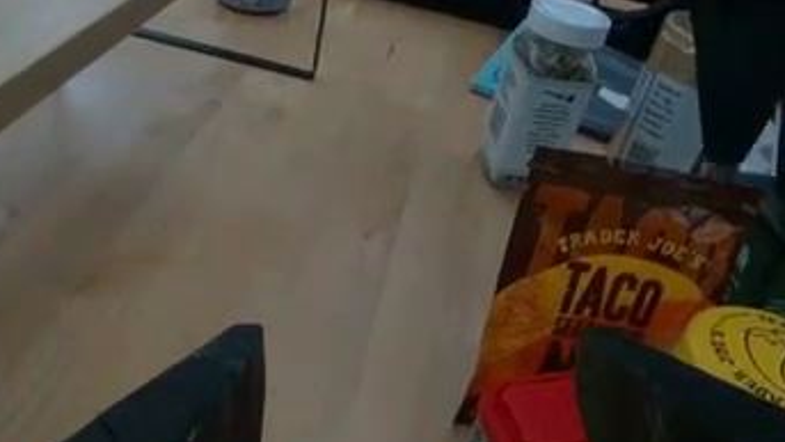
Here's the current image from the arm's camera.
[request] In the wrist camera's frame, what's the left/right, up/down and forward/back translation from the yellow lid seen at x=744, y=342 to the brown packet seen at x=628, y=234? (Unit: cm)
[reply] 1.4 cm left, 2.9 cm up, 5.1 cm forward
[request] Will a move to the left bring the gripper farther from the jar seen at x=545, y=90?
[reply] yes
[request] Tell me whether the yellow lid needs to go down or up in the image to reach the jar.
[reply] up
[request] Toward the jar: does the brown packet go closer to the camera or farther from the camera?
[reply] farther
